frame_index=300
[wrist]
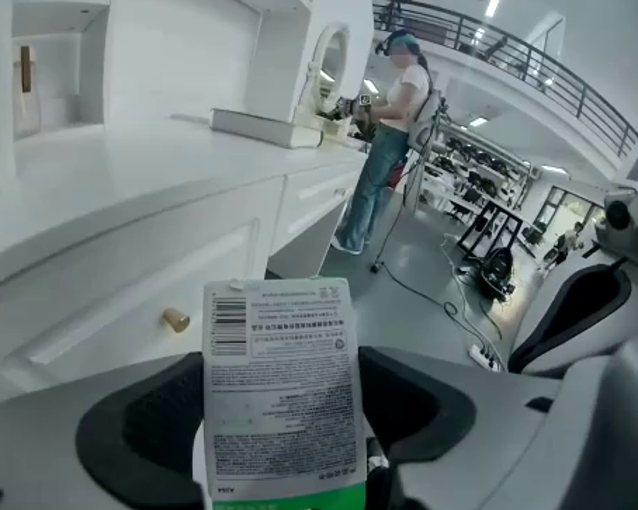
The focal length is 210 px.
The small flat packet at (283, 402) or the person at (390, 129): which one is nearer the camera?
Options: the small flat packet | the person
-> the small flat packet
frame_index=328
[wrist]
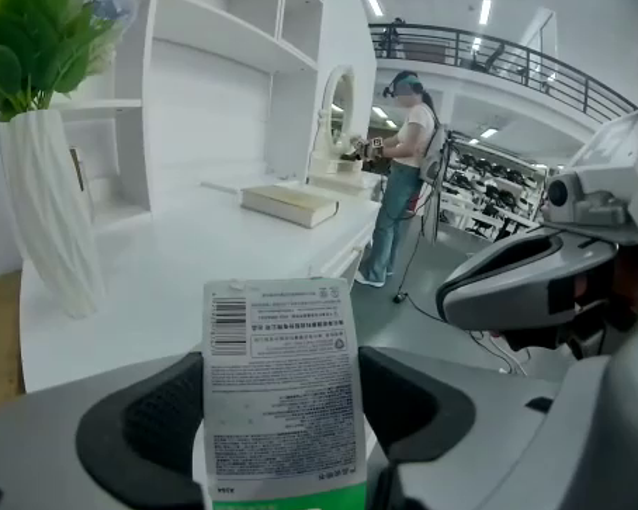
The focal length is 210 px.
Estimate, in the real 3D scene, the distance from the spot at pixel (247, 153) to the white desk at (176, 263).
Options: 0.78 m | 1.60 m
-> 0.78 m
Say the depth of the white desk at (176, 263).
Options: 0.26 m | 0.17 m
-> 0.26 m
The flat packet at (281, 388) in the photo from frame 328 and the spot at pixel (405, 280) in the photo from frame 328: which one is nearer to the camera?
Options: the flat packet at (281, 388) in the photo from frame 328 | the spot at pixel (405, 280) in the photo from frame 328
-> the flat packet at (281, 388) in the photo from frame 328
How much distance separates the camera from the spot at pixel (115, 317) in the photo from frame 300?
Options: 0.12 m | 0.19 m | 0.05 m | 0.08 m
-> 0.12 m
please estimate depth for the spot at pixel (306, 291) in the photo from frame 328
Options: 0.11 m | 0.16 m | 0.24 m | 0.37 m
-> 0.11 m
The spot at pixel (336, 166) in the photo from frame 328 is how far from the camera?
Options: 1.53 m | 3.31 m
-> 1.53 m
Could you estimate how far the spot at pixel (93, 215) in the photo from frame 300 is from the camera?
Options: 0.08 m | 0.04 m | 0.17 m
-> 0.08 m
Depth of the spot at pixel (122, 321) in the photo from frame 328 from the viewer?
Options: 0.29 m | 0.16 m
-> 0.16 m
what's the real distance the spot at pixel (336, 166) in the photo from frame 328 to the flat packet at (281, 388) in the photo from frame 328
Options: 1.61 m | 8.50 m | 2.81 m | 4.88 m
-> 1.61 m
